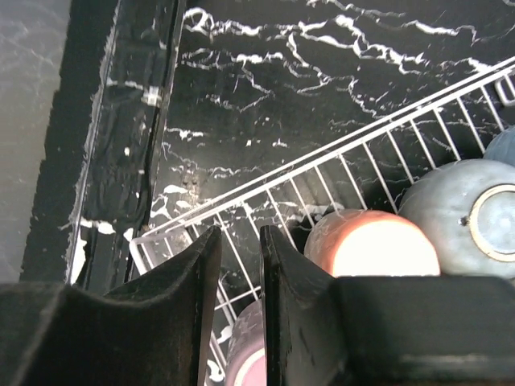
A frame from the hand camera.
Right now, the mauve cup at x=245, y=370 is twelve centimetres from the gripper tips.
